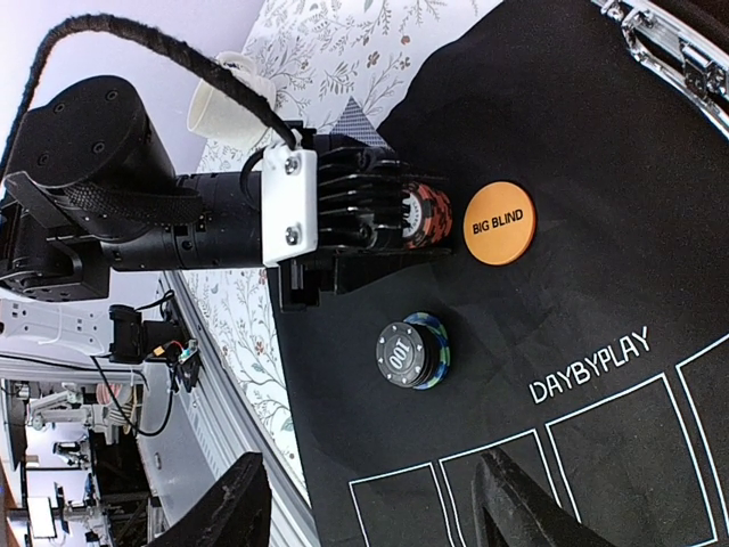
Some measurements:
- Estimate the left/right move needed to align the gripper with the orange disc near (x=499, y=225). Report lengths in meters.
- 0.075 m to the right
- If the hand keeps moving straight where it points, how far until the fingertips are level with the orange disc near (x=499, y=225) in meters?
- 0.140 m
